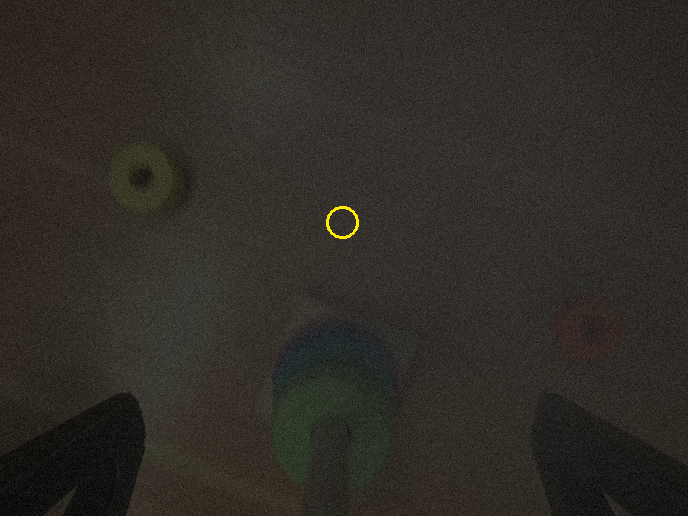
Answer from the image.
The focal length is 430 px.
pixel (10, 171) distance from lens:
300 millimeters
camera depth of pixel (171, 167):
281 millimeters
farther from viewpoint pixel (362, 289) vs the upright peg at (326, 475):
Pixel (362, 289)
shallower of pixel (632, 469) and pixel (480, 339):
Pixel (632, 469)
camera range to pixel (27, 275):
298 millimeters
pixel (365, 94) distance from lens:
299 millimeters
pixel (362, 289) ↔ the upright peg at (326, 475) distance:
164 millimeters
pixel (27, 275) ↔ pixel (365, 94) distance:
273 millimeters
